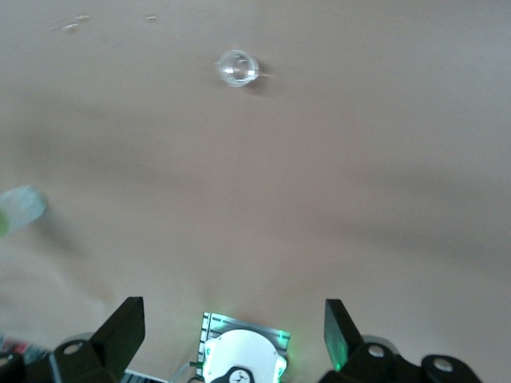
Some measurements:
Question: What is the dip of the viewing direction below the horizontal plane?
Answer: around 66°

